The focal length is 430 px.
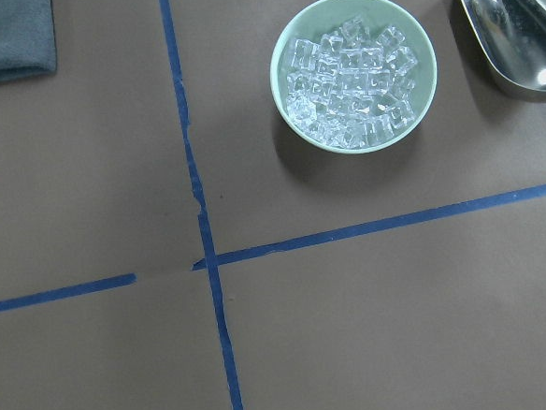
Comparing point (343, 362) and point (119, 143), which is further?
point (119, 143)

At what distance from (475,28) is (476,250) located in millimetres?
197

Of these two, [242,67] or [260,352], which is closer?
[260,352]

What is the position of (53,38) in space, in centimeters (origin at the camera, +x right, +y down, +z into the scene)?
(-21.6, -16.4, 42.8)

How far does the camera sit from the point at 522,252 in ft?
1.27

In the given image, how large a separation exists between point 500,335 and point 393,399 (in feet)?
0.36

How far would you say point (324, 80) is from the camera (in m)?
0.38

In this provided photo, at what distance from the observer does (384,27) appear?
37.8 cm

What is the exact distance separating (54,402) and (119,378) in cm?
6.4

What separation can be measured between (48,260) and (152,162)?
0.14 m

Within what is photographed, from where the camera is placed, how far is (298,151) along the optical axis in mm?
409

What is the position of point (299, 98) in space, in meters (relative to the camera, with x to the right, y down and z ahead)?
(0.023, -0.091, 0.373)

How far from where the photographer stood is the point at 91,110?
423 millimetres

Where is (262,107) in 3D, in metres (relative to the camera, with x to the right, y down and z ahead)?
(-0.010, -0.094, 0.415)

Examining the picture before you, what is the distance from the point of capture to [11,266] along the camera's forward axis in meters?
0.41

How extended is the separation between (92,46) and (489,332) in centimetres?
46.2

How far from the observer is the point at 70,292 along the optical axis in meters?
0.40

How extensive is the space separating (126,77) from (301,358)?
1.034ft

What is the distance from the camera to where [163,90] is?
0.42 meters

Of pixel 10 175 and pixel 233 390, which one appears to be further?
pixel 10 175

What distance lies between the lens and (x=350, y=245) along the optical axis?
0.40 m
